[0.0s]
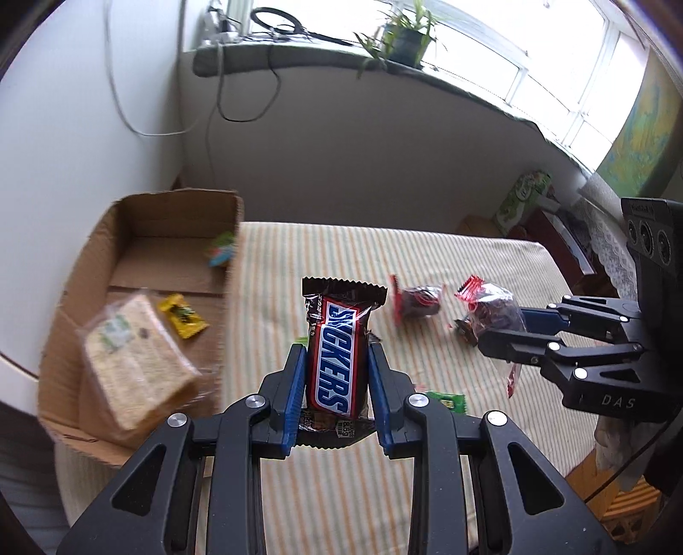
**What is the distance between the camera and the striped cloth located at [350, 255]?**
It's 31.1 cm away.

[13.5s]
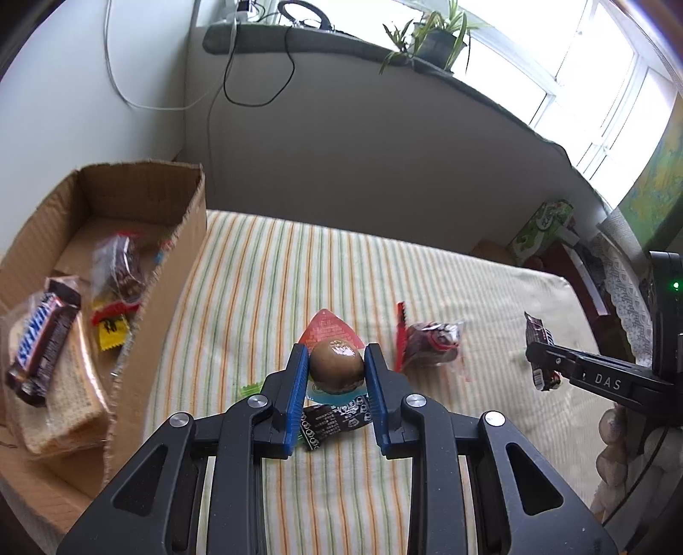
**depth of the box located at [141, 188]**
Its depth is about 17.5 cm.

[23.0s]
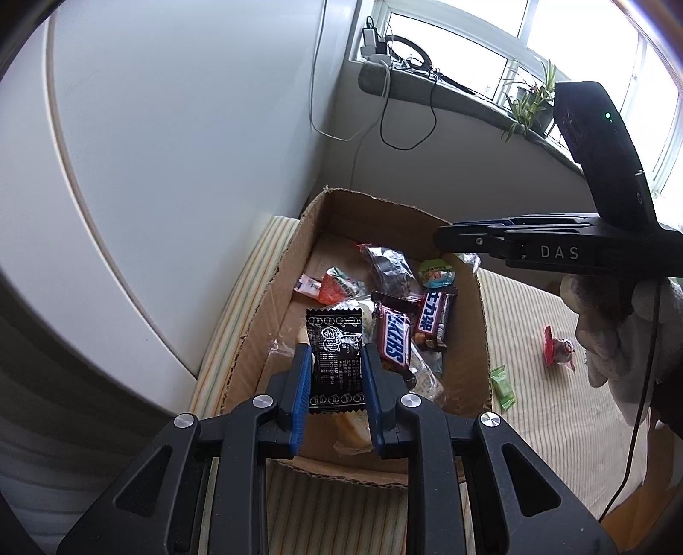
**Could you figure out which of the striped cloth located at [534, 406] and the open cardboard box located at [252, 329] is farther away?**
The striped cloth is farther.

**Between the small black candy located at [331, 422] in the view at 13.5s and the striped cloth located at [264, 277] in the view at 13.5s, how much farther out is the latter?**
Estimated 5.7 cm.

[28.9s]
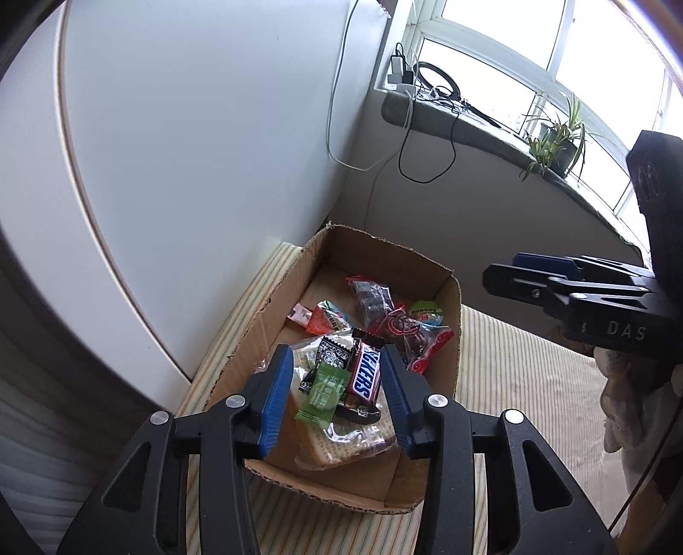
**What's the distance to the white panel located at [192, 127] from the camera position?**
I'd estimate 11.7 cm.

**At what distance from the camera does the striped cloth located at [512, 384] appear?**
Maybe 27.0 cm.

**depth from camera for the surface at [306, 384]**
It's about 18.2 cm away.

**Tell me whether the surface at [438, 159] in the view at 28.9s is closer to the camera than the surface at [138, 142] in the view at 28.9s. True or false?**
False

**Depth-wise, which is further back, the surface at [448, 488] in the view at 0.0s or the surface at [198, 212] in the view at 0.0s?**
The farther one is the surface at [198, 212] in the view at 0.0s.

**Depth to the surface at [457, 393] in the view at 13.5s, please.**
It's roughly 18.8 cm from the lens.

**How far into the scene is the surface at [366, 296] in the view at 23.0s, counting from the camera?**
The camera is 23.4 cm from the surface at [366, 296] in the view at 23.0s.

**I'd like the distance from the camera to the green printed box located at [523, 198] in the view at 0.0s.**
It's about 73.9 cm away.

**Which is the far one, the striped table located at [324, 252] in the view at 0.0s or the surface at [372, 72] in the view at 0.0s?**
It would be the surface at [372, 72] in the view at 0.0s.

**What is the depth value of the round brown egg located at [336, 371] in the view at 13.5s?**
I'd say 10.6 cm.

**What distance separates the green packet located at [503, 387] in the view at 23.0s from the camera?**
It's roughly 21.9 cm from the lens.

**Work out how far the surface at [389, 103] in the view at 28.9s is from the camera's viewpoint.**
Around 49.2 cm.

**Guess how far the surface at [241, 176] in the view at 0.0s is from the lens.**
63.2 cm from the camera.

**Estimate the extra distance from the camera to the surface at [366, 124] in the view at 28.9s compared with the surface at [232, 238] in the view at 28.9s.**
Close to 31.9 cm.

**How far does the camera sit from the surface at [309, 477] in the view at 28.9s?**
The surface at [309, 477] in the view at 28.9s sits about 17.3 cm away.

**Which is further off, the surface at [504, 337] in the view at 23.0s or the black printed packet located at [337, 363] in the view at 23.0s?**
The more distant is the surface at [504, 337] in the view at 23.0s.

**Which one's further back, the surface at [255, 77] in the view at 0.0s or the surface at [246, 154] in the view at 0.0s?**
Probably the surface at [246, 154] in the view at 0.0s.

